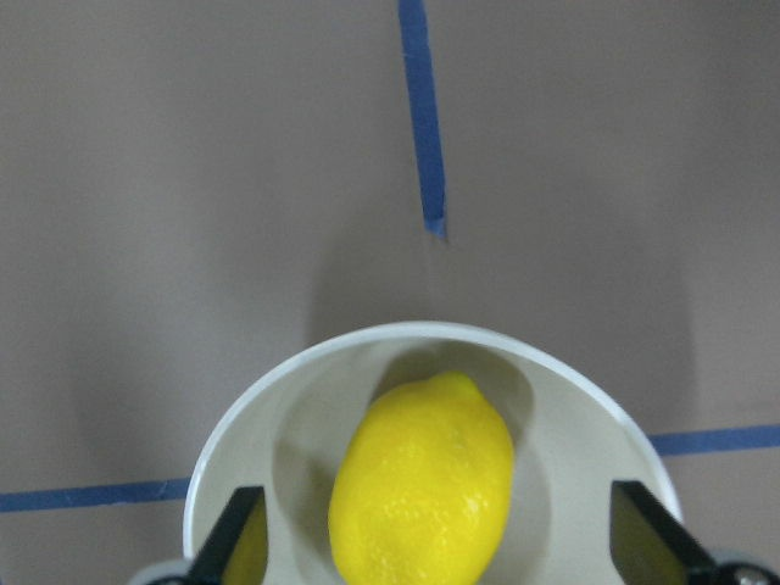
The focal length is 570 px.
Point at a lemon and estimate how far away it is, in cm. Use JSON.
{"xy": [418, 512], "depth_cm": 18.1}
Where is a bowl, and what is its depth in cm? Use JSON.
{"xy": [283, 435], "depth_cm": 22.2}
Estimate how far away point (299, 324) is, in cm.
23.8
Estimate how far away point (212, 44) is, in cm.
21.8
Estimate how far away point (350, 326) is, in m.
0.235
